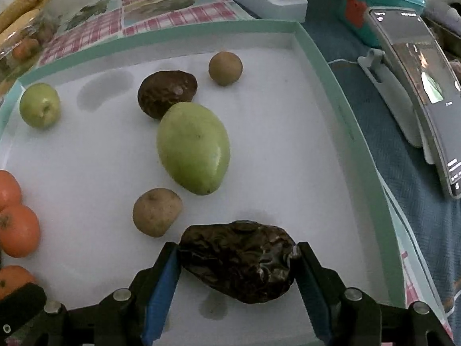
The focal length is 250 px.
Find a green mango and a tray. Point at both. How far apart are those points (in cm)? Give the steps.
Green mango: pixel (192, 140), depth ≈ 11.6 cm
Tray: pixel (303, 173), depth ≈ 14.4 cm
Offset in the image plane ≈ 6.3 cm
Depth offset = 14.4 - 11.6 = 2.8 cm
Total distance = √(offset in the image plane² + depth offset²) = √(6.3² + 2.8²) = 6.9 cm
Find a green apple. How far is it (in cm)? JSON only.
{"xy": [39, 106], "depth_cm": 14.1}
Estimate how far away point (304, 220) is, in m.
0.13
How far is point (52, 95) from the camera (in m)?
0.15
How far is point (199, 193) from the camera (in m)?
0.12
